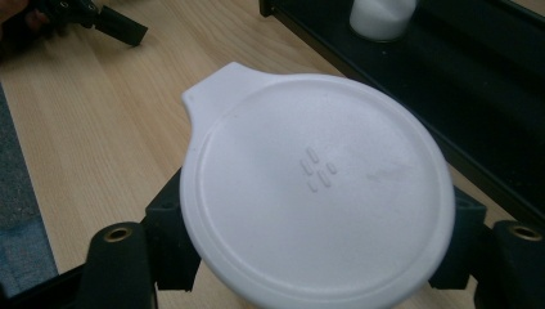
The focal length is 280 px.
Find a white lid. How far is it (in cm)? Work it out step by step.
Location: (316, 197)
Endpoints: (181, 183), (451, 191)
Apparent size = √((451 - 181)² + (191 - 183)²) = 270 px
Actual size ≈ 5.4 cm
Depth = focal length × actual size / apparent size = 280 × 5.4 / 270 = 5.6 cm
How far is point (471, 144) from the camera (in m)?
0.201
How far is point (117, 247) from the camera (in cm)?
6.1
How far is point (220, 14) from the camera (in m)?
0.308
